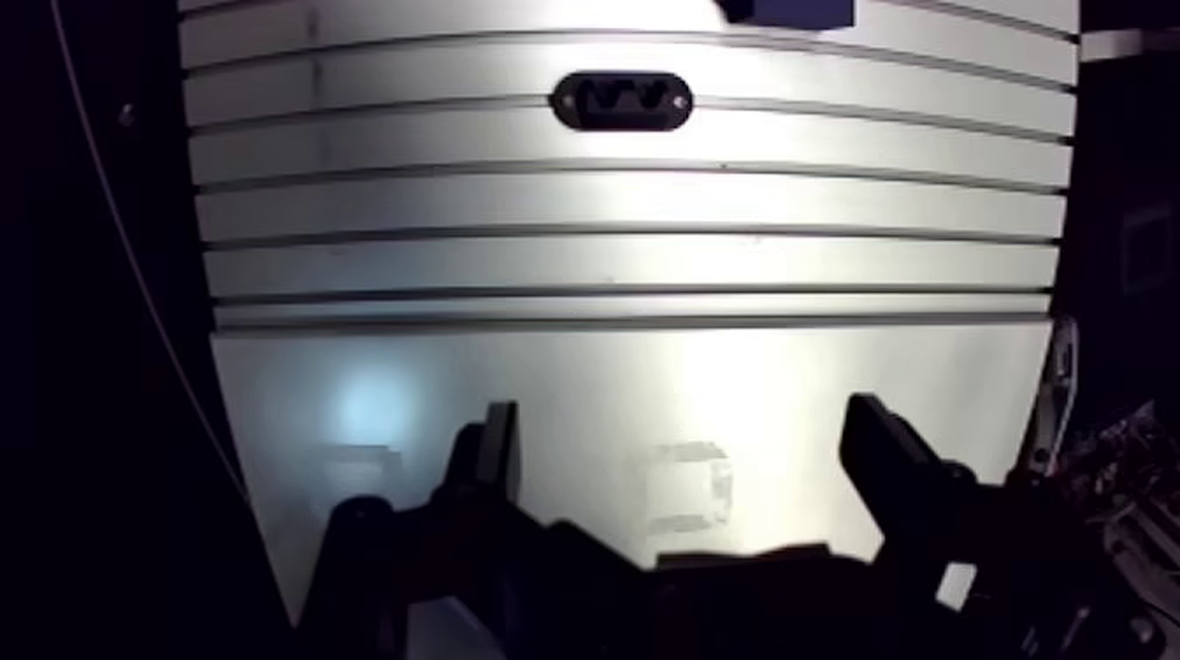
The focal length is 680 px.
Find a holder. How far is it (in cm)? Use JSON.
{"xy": [620, 99], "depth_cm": 46.3}
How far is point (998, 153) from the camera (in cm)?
49.3
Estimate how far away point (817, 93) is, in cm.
47.9
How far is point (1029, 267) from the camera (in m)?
0.53
